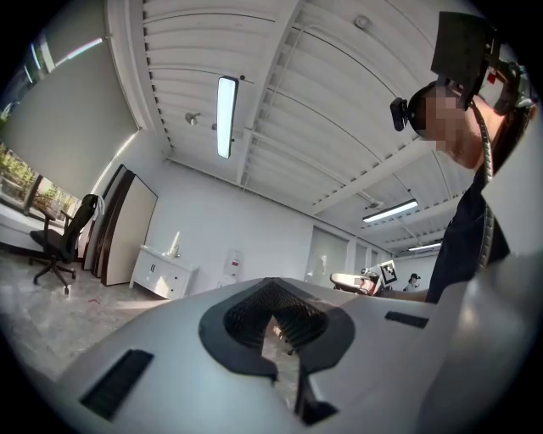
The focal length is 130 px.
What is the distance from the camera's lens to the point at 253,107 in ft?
4.132

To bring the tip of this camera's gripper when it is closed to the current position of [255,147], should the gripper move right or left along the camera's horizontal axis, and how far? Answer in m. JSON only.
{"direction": "left", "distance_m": 0.288}

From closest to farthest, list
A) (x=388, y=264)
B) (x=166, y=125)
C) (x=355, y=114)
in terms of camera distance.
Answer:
1. (x=388, y=264)
2. (x=355, y=114)
3. (x=166, y=125)

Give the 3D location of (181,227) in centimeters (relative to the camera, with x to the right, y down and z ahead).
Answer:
(-193.3, 26.4, 241.6)

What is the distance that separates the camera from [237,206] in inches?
117.21

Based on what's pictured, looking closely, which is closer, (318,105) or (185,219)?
(318,105)

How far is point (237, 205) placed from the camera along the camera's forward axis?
2.978 meters

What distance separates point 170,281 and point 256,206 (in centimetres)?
236.0

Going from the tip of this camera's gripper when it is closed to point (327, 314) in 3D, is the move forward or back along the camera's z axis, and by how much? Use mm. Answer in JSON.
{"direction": "back", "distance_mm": 45}

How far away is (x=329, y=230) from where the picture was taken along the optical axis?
3.663 metres

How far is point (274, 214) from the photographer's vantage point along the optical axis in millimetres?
3204

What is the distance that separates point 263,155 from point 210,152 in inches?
47.62

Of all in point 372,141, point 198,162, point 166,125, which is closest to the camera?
point 372,141

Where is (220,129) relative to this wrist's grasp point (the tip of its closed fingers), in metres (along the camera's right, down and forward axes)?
(-0.692, -1.197, 1.347)

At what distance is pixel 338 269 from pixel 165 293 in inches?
167.06

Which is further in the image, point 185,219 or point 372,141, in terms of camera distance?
point 185,219

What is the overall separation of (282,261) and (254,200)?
1.619 m

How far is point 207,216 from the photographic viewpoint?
105.34 inches

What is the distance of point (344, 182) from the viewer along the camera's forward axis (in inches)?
89.53

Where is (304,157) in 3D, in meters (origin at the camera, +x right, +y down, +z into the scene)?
(0.534, -0.962, 1.993)

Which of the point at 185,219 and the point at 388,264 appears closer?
the point at 388,264

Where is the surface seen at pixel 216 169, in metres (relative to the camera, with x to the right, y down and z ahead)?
(-1.327, -1.117, 2.877)

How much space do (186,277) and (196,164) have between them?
99.04 inches

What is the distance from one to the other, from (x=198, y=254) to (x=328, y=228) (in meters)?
3.471

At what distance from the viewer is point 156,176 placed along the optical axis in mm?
2481

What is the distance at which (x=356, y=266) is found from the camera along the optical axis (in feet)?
11.978

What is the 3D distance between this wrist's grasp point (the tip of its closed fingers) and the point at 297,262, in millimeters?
3146
